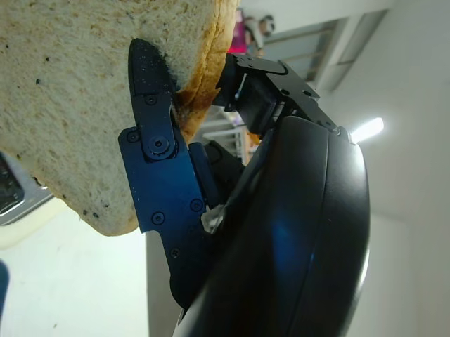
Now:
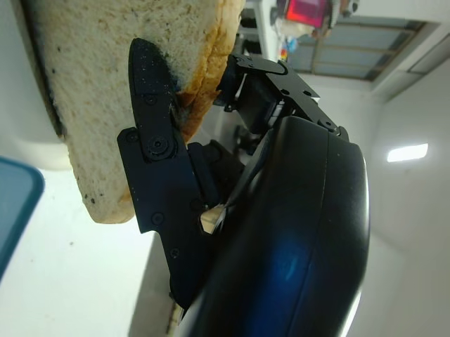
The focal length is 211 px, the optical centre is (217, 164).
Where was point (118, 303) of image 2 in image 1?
out of view
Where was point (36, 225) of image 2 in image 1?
[10, 315]
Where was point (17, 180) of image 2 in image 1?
out of view
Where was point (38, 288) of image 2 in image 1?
out of view
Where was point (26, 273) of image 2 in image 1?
out of view
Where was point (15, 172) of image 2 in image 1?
out of view
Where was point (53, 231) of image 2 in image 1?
[29, 317]
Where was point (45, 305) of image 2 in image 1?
out of view
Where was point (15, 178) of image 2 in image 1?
out of view
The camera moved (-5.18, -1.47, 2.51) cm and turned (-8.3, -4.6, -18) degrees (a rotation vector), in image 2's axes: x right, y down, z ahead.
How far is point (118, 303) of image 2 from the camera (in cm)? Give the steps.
Match in image 1: out of view, so can't triangulate
Estimated depth ≈ 54.3 cm
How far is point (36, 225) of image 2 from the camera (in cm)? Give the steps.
Match in image 1: (10, 315)
Lens distortion: too large to triangulate
Estimated depth ≈ 30.0 cm
